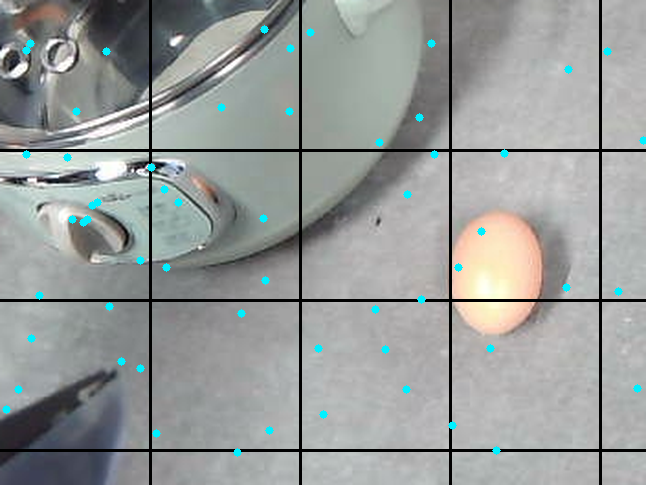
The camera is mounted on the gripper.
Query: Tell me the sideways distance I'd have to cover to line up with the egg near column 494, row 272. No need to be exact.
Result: Something like 0.03 meters right.
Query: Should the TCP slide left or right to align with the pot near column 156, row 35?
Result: left
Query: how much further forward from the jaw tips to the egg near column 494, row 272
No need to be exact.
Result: Around 0.22 meters forward.
